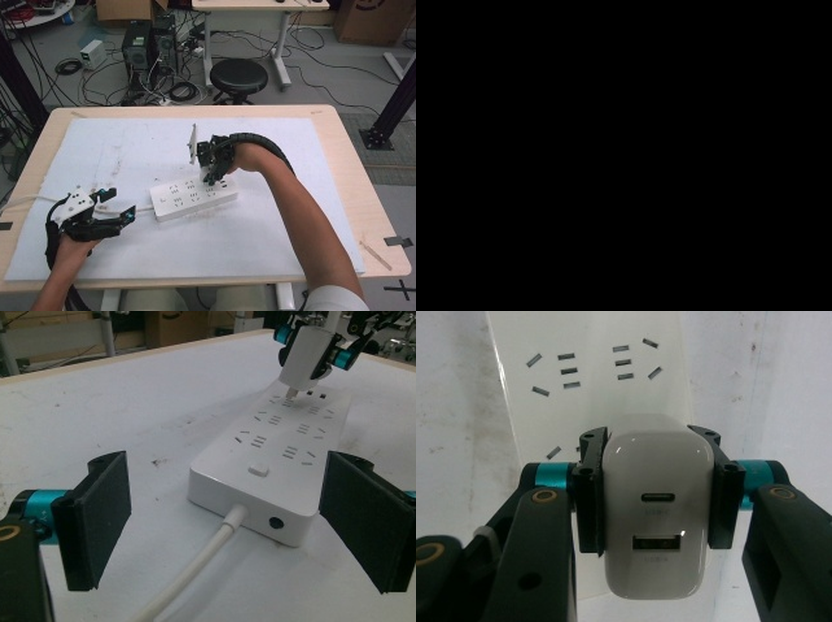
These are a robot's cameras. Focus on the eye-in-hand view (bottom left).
Q: Please compute the straight-line distance between the power strip near <269, 459> and the charger near <307, 355>.
[1] 48.6 centimeters
[2] 10.4 centimeters
[3] 22.5 centimeters
[4] 4.8 centimeters
A: [2]
Q: Pixel <318, 389> from pixel <206, 355>, distance?
[1] 23.1 centimeters
[2] 41.4 centimeters
A: [1]
Q: How much farther from the camera is the power strip near <269, 459> than pixel <363, 471>?
[1] 2.5 centimeters
[2] 11.7 centimeters
[3] 5.4 centimeters
[4] 25.2 centimeters
A: [2]
Q: What's the length of the vector from pixel <406, 425> to pixel <128, 424>?
[1] 31.1 centimeters
[2] 128.0 centimeters
[3] 63.0 centimeters
[4] 259.7 centimeters
A: [1]
Q: I'm trying to tell which is farther from the camera, the charger near <307, 355> or pixel <115, 565>.
[1] the charger near <307, 355>
[2] pixel <115, 565>
A: [1]
Q: Does pixel <128, 424> fall at a range of less than 37 centimeters from the camera?
[1] Yes
[2] No
A: [1]
Q: Which object lies further away from the lens, pixel <406, 425> or pixel <406, 532>?
[1] pixel <406, 532>
[2] pixel <406, 425>
A: [2]
